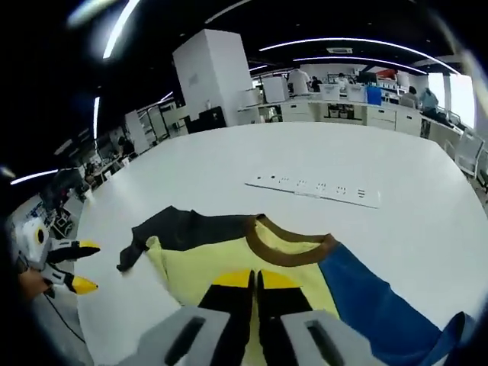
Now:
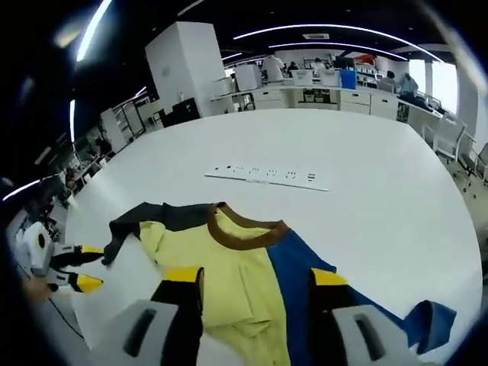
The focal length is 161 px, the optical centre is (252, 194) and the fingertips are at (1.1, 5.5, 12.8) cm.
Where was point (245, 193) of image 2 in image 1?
[290, 206]
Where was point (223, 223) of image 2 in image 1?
[264, 237]
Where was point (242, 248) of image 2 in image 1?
[289, 264]
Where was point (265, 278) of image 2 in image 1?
[318, 296]
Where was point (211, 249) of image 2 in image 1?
[252, 265]
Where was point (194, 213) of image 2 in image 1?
[228, 224]
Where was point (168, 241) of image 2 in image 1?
[198, 253]
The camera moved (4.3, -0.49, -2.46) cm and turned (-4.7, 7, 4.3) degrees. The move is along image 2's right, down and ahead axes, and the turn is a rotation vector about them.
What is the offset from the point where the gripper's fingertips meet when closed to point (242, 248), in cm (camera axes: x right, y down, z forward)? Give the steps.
In image 1: (289, 264)
Lens distortion: too large to triangulate
Depth ~ 22.0 cm
Right of the camera ~ -1.5 cm
Down from the camera ~ 7.6 cm
Offset = (right, down, depth) - fingertips = (-1.5, 7.6, 22.0) - (1.1, 5.5, 12.8) = (-2.6, 2.1, 9.2) cm
If I closed now, would that point be between the fingertips? no
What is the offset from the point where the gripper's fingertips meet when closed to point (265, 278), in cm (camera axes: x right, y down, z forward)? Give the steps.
In image 1: (318, 296)
Lens distortion: too large to triangulate
Depth ~ 18.0 cm
Right of the camera ~ 1.6 cm
Down from the camera ~ 10.4 cm
Offset = (right, down, depth) - fingertips = (1.6, 10.4, 18.0) - (1.1, 5.5, 12.8) = (0.5, 4.9, 5.2) cm
If I closed now, would that point be between the fingertips? no
